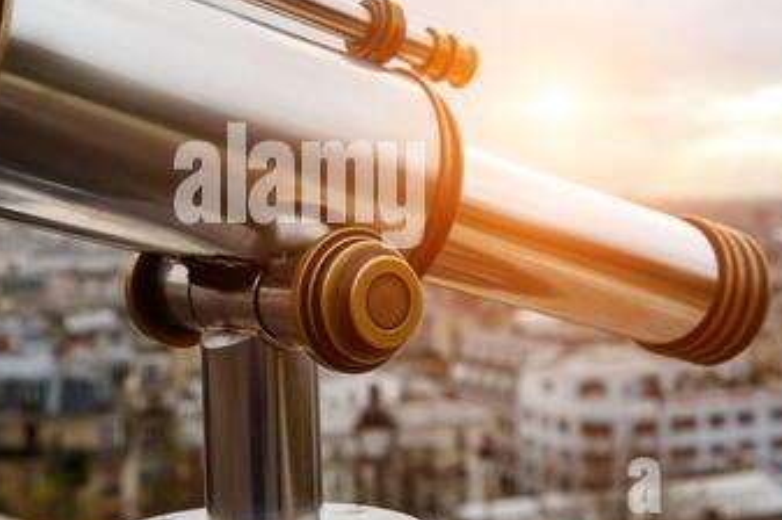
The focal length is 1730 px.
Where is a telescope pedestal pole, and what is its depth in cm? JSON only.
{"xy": [265, 453], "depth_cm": 119.8}
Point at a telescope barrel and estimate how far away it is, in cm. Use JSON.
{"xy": [219, 126], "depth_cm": 112.3}
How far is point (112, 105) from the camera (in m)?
1.08
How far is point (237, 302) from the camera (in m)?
1.21
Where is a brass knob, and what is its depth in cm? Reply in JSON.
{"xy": [356, 300], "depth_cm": 110.7}
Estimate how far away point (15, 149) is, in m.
1.06
